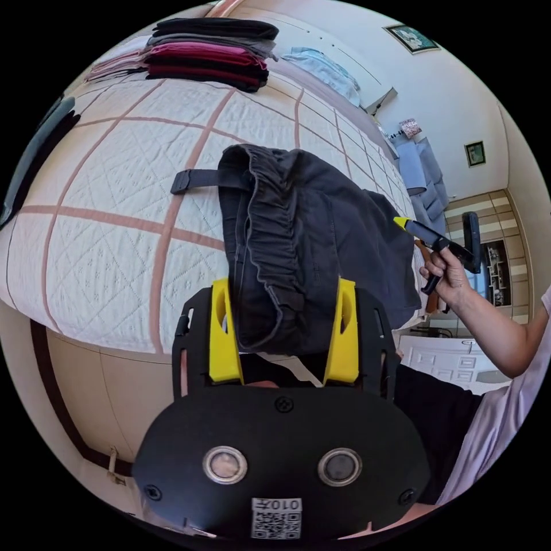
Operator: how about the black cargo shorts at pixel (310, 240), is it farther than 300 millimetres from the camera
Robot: No
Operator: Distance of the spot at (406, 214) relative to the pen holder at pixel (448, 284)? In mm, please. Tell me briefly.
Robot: I can't answer that: there isn't a pen holder in the photo.
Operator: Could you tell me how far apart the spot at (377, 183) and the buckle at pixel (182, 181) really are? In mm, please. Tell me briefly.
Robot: 574 millimetres
